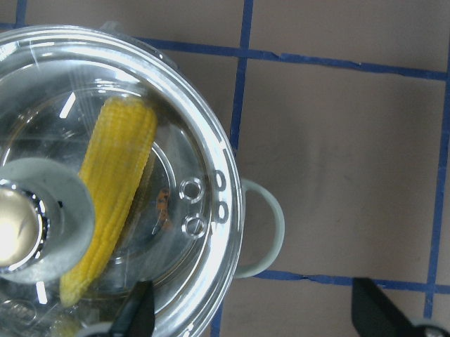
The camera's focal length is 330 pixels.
<question>Distance the end effector must still advance to draw level with the corn seen at column 119, row 147?</question>
<answer>10.4 centimetres</answer>
<question>Distance the end effector must still advance to draw level with the lid seen at column 61, row 71?</question>
<answer>10.2 centimetres</answer>
<question>can u tell if the lid seen at column 61, row 71 is left or right of gripper</question>
<answer>left</answer>
<question>Report the lid seen at column 61, row 71's offset above or below the gripper's aim line in the tool frame.</question>
<answer>up: 12.4 centimetres</answer>
<question>What's the lateral misalignment of the corn seen at column 119, row 147 relative to the jaws?</question>
<answer>left: 9.7 centimetres</answer>
